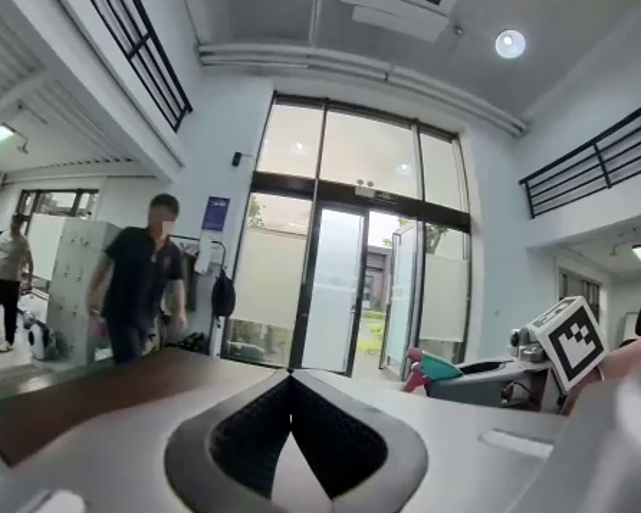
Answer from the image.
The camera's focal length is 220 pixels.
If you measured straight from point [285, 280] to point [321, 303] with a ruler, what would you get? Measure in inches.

approx 21.5 in

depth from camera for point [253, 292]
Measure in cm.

It's about 264.3 cm away.

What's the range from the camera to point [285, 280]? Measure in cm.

The camera is 272.1 cm from point [285, 280].

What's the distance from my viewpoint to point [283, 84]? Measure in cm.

Roughly 306.9 cm from the viewpoint.

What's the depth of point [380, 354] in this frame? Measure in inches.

Its depth is about 127.4 in.

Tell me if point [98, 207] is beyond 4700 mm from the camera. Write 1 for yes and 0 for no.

0

